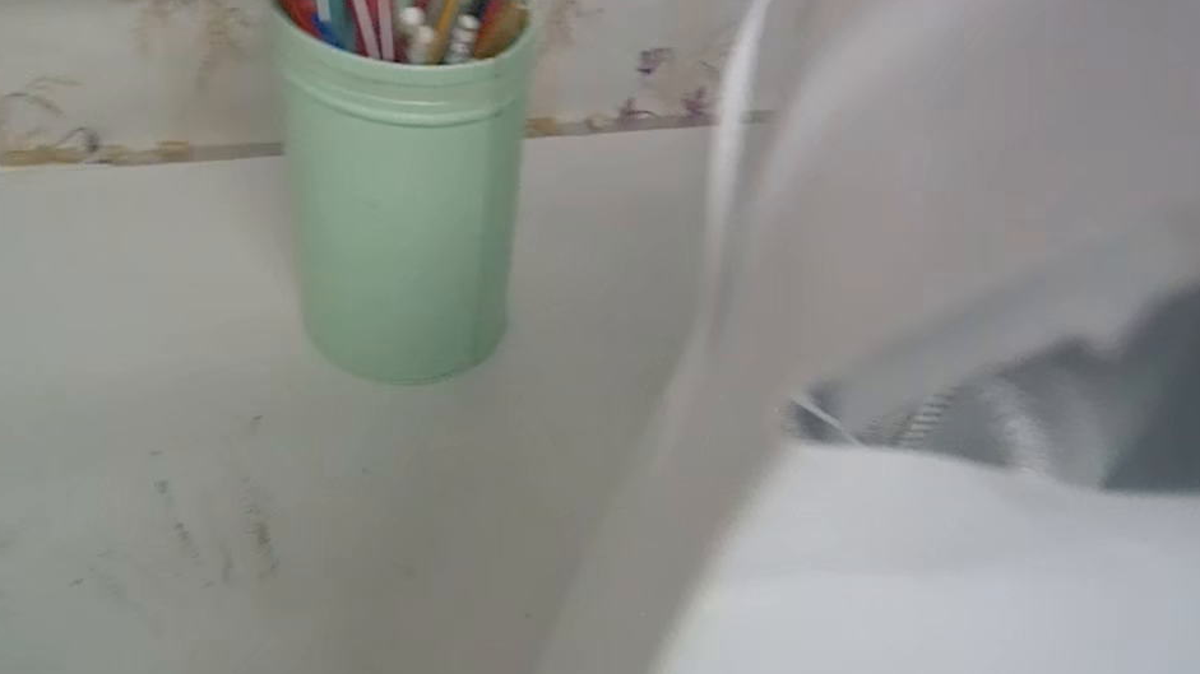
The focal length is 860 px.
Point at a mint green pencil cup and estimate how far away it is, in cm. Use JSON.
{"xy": [397, 135], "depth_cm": 32.0}
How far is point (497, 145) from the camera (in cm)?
34.8
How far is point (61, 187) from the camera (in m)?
0.470
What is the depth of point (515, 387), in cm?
42.8
